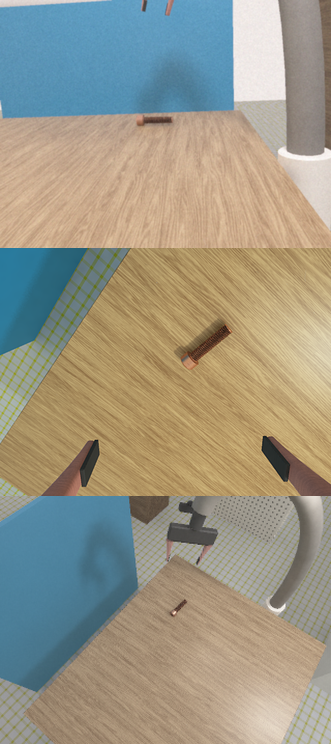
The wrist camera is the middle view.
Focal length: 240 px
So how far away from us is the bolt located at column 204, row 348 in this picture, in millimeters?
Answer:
~412 mm
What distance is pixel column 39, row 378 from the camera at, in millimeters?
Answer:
~1303 mm
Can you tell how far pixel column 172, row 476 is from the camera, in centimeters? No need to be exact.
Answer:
~58 cm
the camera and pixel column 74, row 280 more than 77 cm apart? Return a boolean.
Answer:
true
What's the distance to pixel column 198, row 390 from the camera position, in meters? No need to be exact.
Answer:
~0.47 m
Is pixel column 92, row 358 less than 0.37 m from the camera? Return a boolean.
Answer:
false
